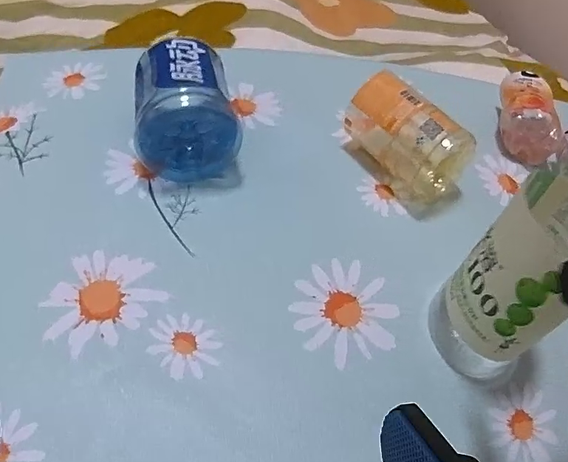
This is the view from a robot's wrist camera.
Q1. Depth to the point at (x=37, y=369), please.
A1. The camera's distance to the point at (x=37, y=369) comes out to 19.6cm.

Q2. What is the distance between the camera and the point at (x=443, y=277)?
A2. The point at (x=443, y=277) appears at a camera distance of 28.1cm.

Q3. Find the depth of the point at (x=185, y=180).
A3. Relative to the camera, the point at (x=185, y=180) sits at a depth of 28.8cm.

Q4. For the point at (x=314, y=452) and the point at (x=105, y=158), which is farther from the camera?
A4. Ranking the point at (x=314, y=452) and the point at (x=105, y=158) by depth, the farther comes out as the point at (x=105, y=158).

